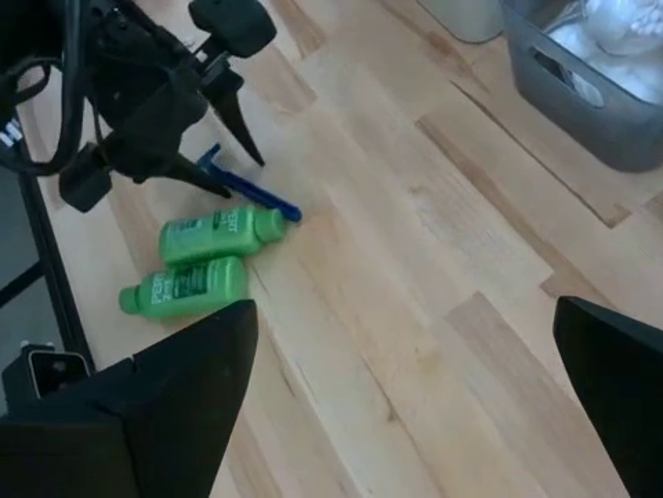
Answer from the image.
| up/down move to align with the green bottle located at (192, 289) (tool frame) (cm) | down: 8.6 |
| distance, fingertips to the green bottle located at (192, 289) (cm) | 25.5 |
